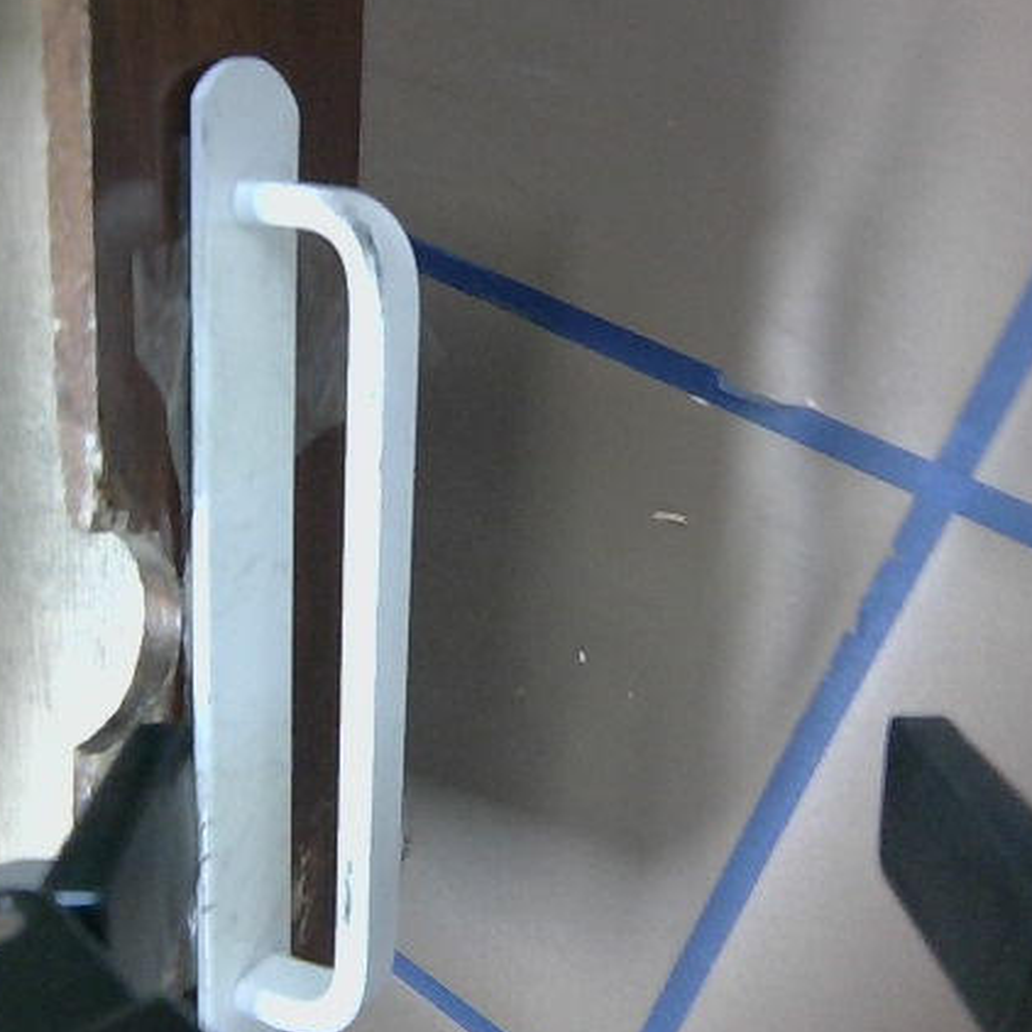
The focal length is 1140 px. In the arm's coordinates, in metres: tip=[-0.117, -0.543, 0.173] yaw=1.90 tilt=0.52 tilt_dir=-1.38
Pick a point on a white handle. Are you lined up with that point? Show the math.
White handle: at (262, 994)
Spot straight below the gripper: (827, 532)
Error right in the image ≈ -0.070 m
Error up in the image ≈ -0.072 m
Image right, in the arm's axes = (cos(yaw), sin(yaw)) = (cos(1.90), sin(1.90)) = (-0.323, 0.946)
Image up, in the arm's axes = (-sin(yaw), cos(yaw)) = (-0.946, -0.323)
Move = error right * image right + error up * image up = -0.070 * (-0.323, 0.946) + (-0.072) * (-0.946, -0.323) = (0.091, -0.043) m
New position = tip + move = (-0.117, -0.543) + (0.091, -0.043) = (-0.026, -0.586) m
Distance to move = sqrt(0.091^2 + (-0.043)^2) = 0.101 m
Lined up (within 0.02 m)? 0.101 >= 0.02, so no
